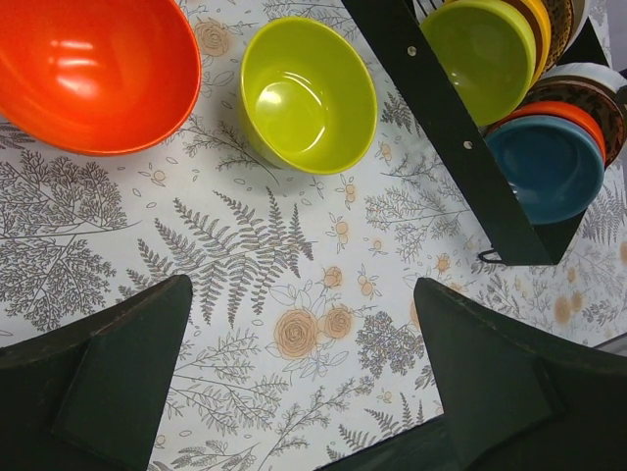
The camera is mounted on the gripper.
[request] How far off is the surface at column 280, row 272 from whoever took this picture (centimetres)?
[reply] roughly 30.7 centimetres
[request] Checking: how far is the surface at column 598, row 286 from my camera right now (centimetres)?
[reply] roughly 56.7 centimetres
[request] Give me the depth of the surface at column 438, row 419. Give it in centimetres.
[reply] roughly 38.6 centimetres
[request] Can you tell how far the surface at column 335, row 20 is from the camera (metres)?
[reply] roughly 0.349 metres
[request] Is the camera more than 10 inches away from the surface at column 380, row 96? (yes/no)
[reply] yes
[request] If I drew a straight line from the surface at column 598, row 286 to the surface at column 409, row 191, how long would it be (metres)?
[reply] roughly 0.399 metres
